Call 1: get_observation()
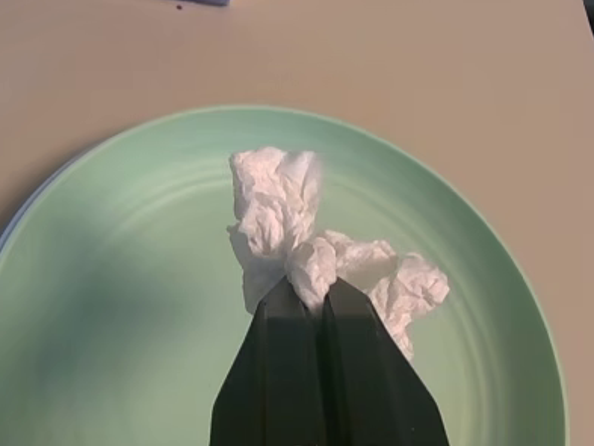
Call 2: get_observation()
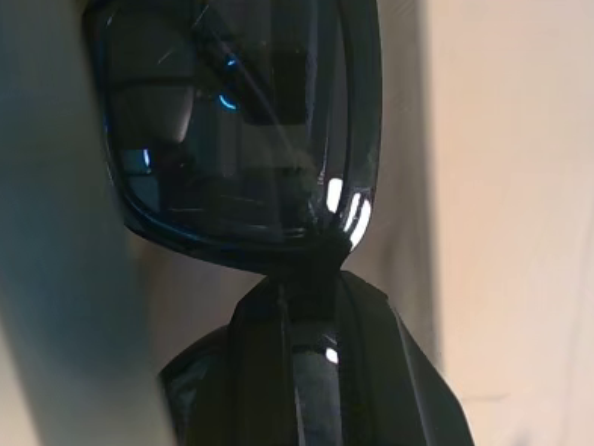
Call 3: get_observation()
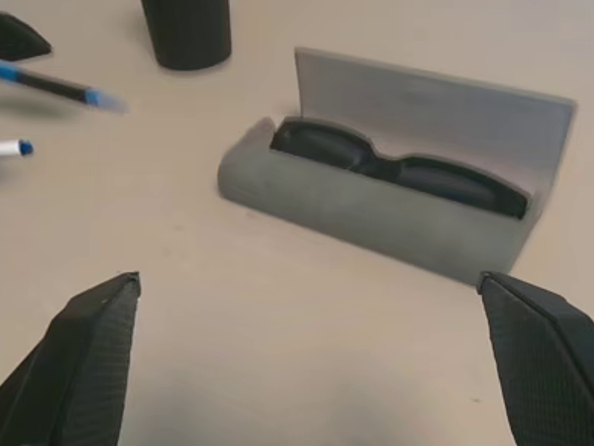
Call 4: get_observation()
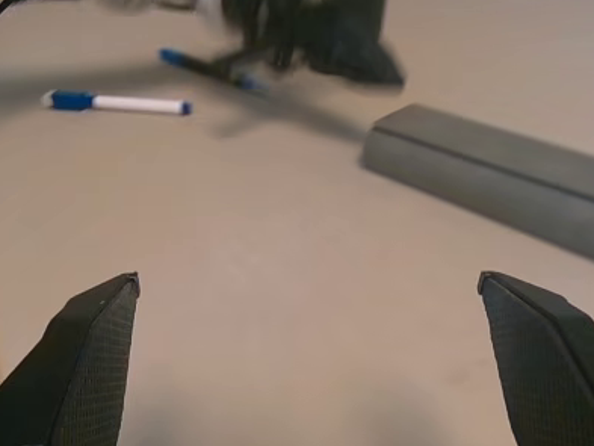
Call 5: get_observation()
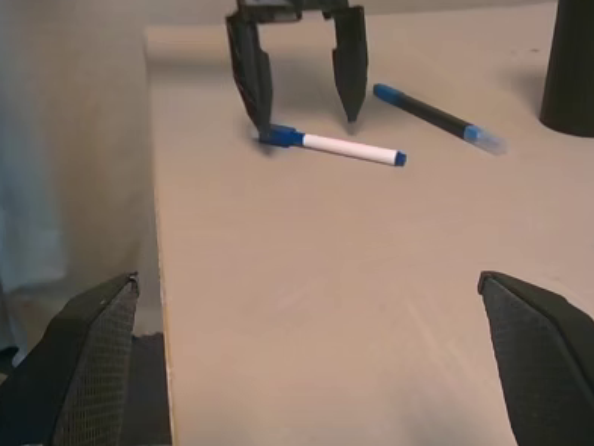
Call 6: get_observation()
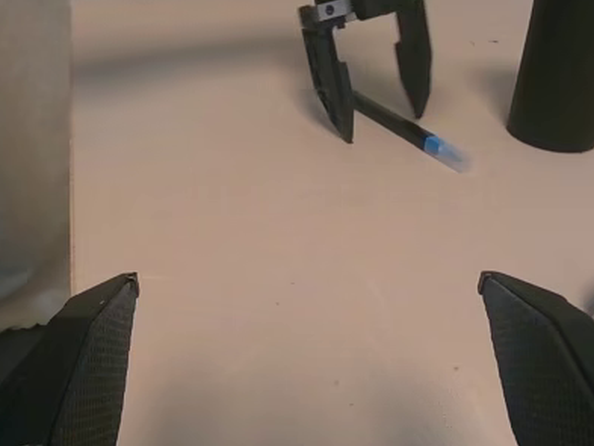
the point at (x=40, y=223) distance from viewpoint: 101.6 cm
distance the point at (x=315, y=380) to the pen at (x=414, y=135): 21.9 cm
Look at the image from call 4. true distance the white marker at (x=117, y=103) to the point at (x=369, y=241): 23.6 cm
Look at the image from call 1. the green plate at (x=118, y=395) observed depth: 19.6 cm
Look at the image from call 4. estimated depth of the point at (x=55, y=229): 30.3 cm
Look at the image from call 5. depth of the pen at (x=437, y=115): 46.6 cm
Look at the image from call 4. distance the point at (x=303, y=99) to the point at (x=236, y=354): 28.0 cm
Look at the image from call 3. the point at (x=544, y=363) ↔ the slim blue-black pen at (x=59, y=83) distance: 42.3 cm
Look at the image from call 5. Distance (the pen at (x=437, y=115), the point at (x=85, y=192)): 74.8 cm
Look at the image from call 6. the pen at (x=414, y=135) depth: 40.4 cm
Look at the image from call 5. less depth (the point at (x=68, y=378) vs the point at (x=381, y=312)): the point at (x=68, y=378)
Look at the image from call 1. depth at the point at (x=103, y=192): 21.1 cm
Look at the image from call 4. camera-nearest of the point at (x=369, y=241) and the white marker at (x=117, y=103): the point at (x=369, y=241)
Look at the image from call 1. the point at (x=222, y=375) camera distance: 21.5 cm
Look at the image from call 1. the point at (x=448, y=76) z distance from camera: 34.6 cm
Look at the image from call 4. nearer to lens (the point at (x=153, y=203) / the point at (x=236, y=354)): the point at (x=236, y=354)
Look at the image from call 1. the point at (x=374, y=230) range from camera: 25.9 cm
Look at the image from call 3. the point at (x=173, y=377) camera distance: 24.7 cm
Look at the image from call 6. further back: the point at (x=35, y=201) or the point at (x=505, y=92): the point at (x=35, y=201)
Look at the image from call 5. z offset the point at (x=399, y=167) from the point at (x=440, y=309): 12.5 cm
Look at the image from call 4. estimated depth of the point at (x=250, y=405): 21.8 cm
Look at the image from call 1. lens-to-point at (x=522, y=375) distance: 23.7 cm
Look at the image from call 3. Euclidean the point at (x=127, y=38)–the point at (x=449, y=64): 27.4 cm
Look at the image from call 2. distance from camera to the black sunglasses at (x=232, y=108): 11.4 cm
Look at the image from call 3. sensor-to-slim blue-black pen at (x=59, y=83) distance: 44.0 cm
